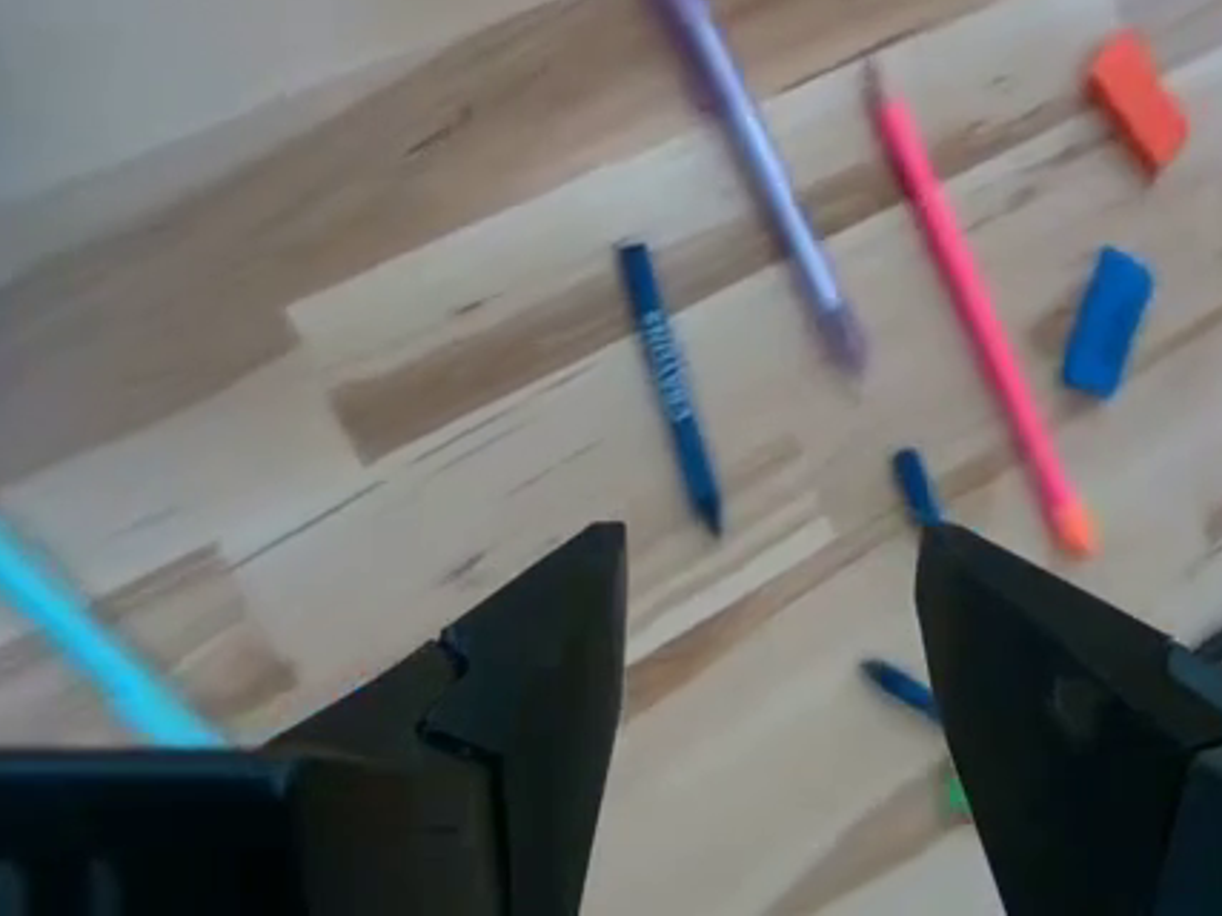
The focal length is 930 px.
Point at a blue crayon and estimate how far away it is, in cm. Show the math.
Location: (673, 416)
Opposite edges: (630, 245), (716, 536)
Size in the image = √((716 - 630)² + (536 - 245)²) = 303 px
Real size ≈ 9.0 cm
Depth = focal length · real size / size in the image = 930 · 9.0 / 303 = 27.6 cm
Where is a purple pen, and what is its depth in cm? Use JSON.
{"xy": [756, 144], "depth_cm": 26.5}
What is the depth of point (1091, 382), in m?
0.322
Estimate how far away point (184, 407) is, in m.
0.223
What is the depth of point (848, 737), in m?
0.311
